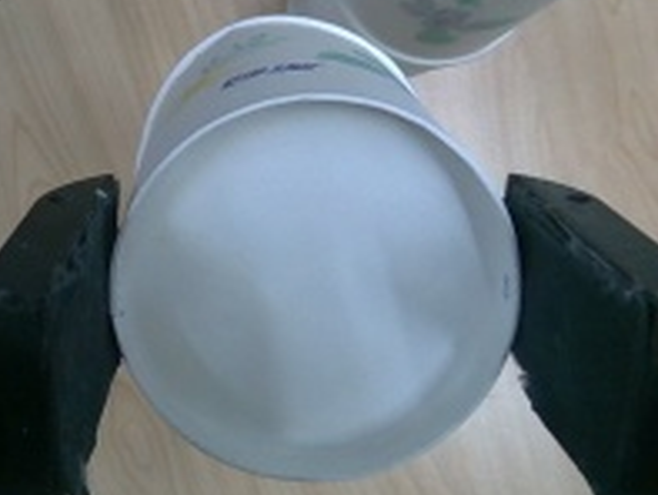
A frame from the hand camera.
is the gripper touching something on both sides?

yes, both of its dark jaws are pressed against a round white object.

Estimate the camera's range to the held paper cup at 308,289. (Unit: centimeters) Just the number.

9.1

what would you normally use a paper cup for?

holding drinks

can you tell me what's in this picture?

a gripper with two dark jaws is holding an upside-down white paper cup over a light wood-grain surface, with more printed cups behind it.

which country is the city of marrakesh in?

marrakesh is in morocco.

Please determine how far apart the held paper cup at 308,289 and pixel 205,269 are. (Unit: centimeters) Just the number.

1.3

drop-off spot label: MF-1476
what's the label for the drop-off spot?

MF-1476

